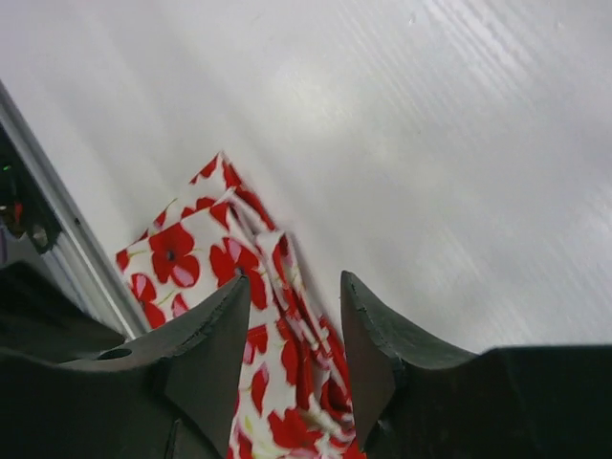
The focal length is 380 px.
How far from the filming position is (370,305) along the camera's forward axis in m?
0.106

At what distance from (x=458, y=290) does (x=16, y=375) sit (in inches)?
8.33

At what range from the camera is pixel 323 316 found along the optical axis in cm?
27.0

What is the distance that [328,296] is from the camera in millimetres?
260

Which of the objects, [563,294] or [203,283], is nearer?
[563,294]

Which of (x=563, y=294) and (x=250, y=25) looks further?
(x=250, y=25)

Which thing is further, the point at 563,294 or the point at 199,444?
the point at 563,294

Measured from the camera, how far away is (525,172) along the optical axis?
0.181 m

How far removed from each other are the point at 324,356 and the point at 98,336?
0.474ft

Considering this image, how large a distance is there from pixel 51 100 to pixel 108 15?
0.134 meters

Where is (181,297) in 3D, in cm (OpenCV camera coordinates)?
(-11.4, 5.9, 33.9)

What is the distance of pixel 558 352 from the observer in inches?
1.31

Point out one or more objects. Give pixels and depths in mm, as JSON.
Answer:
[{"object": "skirt", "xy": [191, 253], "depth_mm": 316}]

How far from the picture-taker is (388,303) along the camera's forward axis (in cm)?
24.0

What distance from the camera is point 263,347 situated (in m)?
0.280

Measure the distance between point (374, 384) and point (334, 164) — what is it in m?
0.171

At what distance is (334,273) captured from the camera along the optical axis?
253 millimetres

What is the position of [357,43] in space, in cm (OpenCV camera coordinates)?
(2.7, -10.4, 20.8)
